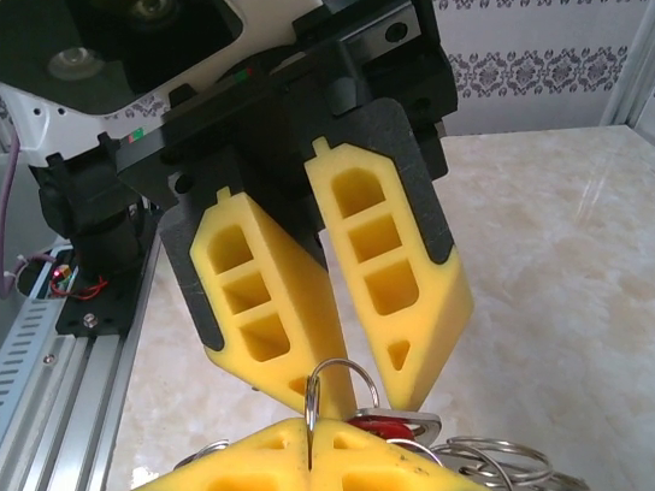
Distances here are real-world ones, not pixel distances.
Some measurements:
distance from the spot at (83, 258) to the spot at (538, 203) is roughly 53.9cm
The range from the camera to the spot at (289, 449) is 7.6cm.
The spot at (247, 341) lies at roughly 11.4cm from the camera.
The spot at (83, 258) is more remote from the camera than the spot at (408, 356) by 36.9cm.
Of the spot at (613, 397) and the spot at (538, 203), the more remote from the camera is the spot at (538, 203).
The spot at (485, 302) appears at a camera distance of 47.6cm.
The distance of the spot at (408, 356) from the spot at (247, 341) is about 3.9cm.
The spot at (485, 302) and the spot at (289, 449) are 43.3cm apart.
